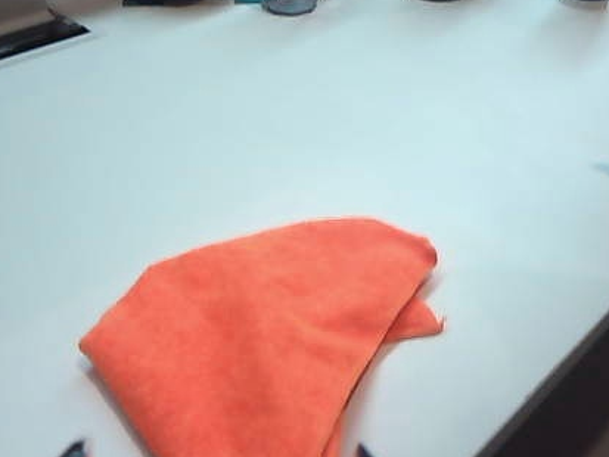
Prompt: Hey, which is nearer the camera, the spot at (572, 450) or the spot at (602, 264)? Tell me briefly.
Response: The spot at (602, 264), I think.

Prompt: For this image, determine the depth of the spot at (217, 198). Tell me briefly.
Response: Looks like 47.6 centimetres.

Prompt: Give me the depth of the spot at (342, 87). Tell me briefly.
Response: It's roughly 60.5 centimetres from the lens.

Prompt: In this picture, how far from the camera is the spot at (64, 46)? Tell me briefly.
Response: Close to 66.2 centimetres.

Prompt: I'd like the distance from the camera to the spot at (269, 24). Tell me briefly.
Response: It's 71.2 centimetres away.

Prompt: What's the depth of the spot at (578, 333) in this frame? Tell me briefly.
Response: I'd say 38.6 centimetres.

